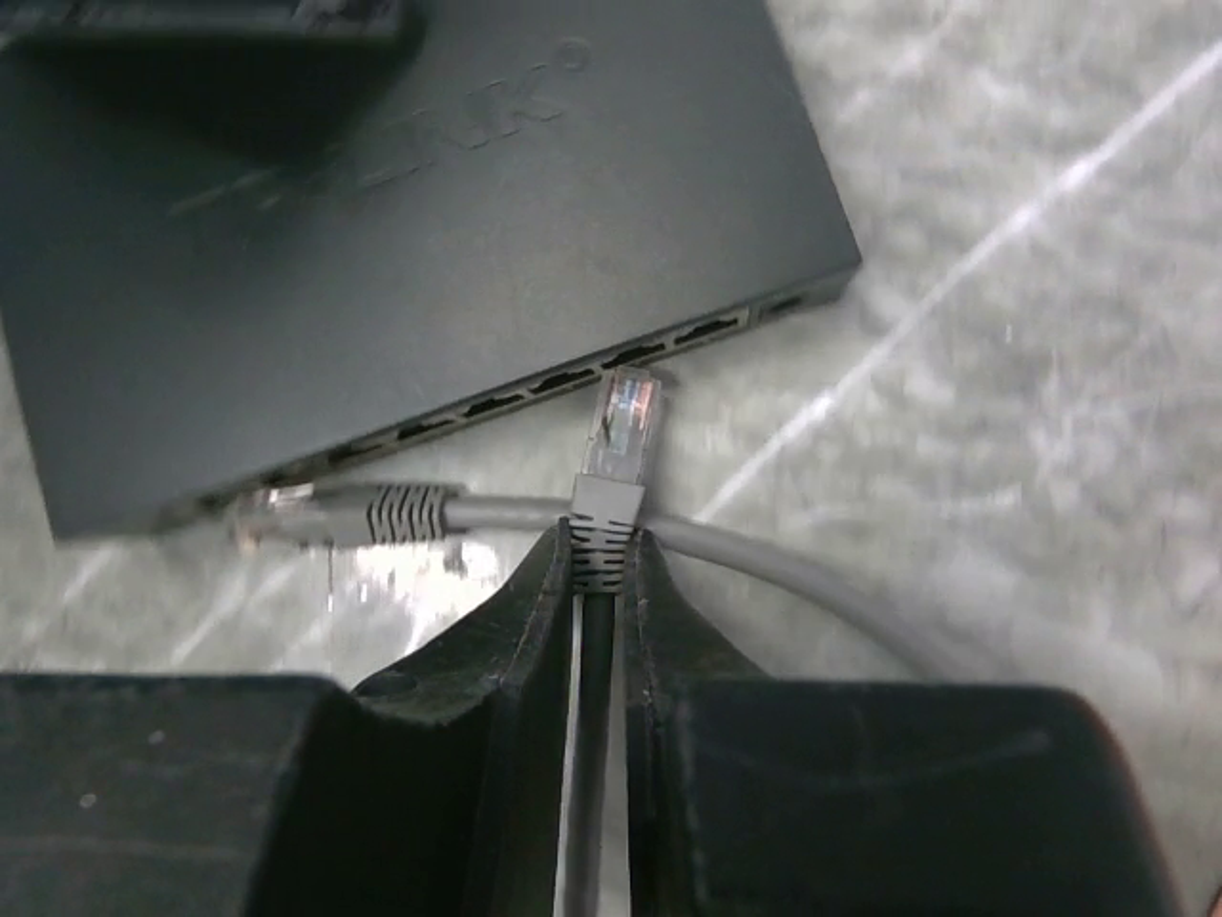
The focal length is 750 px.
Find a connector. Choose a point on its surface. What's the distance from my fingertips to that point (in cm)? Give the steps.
Where the fingertips would meet: pixel (598, 548), depth ≈ 14.9 cm
Connector: pixel (608, 488), depth ≈ 14.4 cm
Forward = object depth - fingertip depth = 14.4 - 14.9 = -0.5 cm
Right of the fingertips ≈ 0.2 cm
Down from the fingertips ≈ -1.2 cm
Straight-line distance = sqrt(forward^2 + right^2 + down^2) = sqrt((-0.5)^2 + 0.2^2 + (-1.2)^2) = 1.3 cm
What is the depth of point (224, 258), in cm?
14.3
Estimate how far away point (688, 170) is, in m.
0.135
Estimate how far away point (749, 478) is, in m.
0.153
